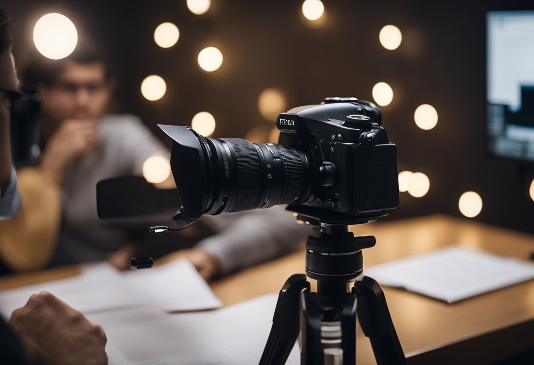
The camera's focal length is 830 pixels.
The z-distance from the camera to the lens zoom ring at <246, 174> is 87 centimetres.
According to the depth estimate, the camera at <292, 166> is 89 centimetres from the camera.
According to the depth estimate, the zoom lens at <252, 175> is 87 centimetres from the camera.
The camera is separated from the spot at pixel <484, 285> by 111 centimetres.
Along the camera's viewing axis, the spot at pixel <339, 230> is 90 centimetres out.
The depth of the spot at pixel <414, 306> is 106 centimetres.
